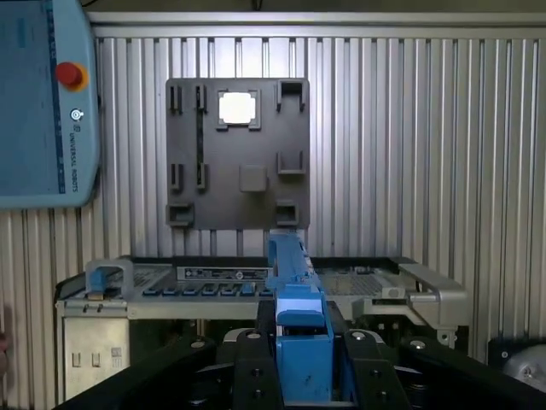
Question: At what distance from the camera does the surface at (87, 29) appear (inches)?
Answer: 17.5 in.

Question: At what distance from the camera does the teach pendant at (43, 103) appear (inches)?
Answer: 17.8 in.

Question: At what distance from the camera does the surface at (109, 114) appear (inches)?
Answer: 19.1 in.

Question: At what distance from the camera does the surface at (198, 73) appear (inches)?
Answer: 19.1 in.

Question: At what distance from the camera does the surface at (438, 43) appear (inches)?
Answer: 19.3 in.

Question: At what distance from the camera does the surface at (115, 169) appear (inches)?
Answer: 19.2 in.

